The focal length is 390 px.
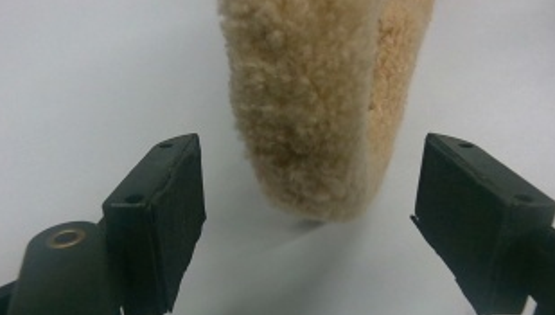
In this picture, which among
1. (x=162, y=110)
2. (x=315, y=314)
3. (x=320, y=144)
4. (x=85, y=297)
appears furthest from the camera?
(x=162, y=110)

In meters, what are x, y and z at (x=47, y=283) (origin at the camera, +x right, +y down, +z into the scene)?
(-0.037, 0.020, 0.063)

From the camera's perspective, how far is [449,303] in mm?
147

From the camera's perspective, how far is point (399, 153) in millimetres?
182

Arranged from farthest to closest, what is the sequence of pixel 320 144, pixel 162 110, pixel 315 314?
pixel 162 110 > pixel 315 314 > pixel 320 144

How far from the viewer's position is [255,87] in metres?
0.076

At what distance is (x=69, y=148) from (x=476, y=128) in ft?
0.627

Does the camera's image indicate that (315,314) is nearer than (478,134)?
Yes

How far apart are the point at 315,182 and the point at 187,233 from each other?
0.107 ft

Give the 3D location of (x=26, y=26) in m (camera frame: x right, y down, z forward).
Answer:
(-0.124, -0.064, 0.198)

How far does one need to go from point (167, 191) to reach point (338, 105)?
0.039m

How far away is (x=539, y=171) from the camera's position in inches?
7.32

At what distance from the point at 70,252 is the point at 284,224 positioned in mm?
97

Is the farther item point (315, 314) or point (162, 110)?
point (162, 110)

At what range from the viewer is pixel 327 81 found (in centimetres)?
7.4

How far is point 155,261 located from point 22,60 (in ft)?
0.527

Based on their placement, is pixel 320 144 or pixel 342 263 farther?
pixel 342 263

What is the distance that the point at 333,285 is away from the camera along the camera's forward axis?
0.146 meters

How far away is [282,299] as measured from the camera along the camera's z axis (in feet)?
0.463

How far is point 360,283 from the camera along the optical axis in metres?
0.148

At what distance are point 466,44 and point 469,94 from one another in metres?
0.041

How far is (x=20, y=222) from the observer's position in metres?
0.147

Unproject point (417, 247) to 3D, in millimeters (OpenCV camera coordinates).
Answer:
(58, 37, 158)
